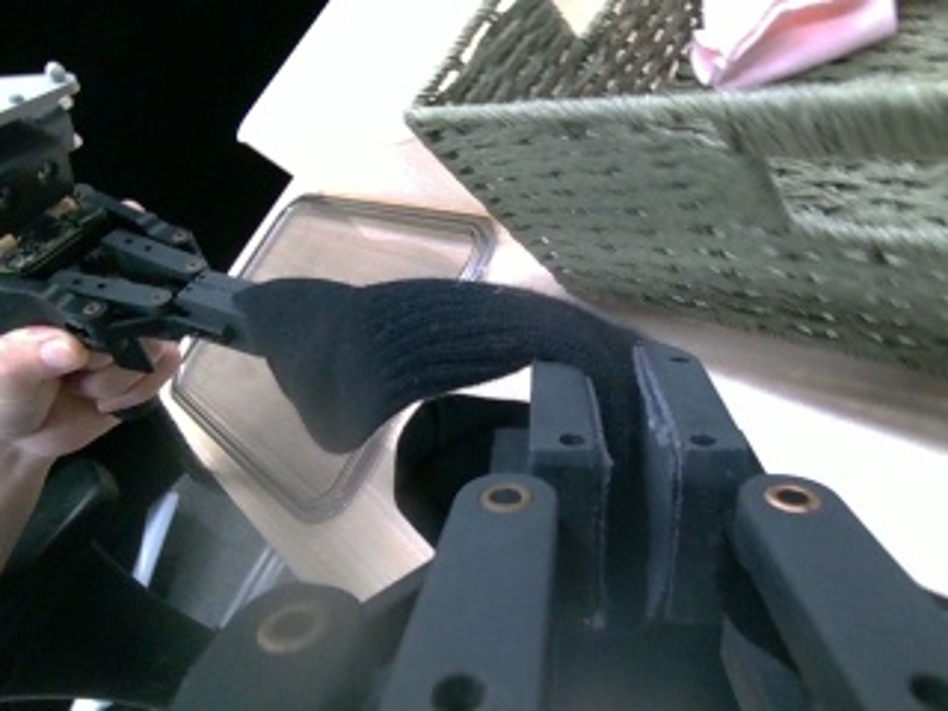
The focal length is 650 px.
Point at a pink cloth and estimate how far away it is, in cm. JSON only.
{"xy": [765, 37], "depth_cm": 28.3}
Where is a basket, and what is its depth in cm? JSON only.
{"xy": [768, 211], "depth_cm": 17.7}
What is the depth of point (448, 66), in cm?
25.3
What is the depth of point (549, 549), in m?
0.063
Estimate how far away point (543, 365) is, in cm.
10.6
